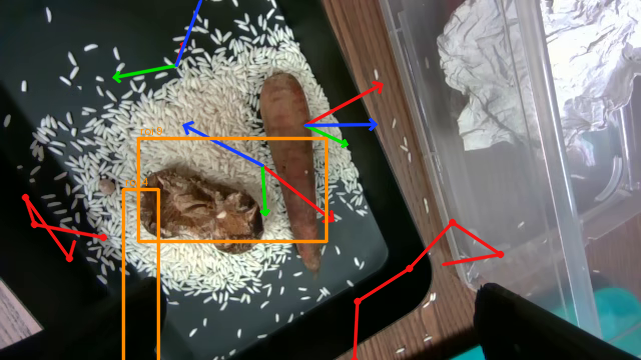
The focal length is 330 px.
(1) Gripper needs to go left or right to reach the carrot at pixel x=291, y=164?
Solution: Left.
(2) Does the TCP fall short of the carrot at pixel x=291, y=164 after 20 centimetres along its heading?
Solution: No.
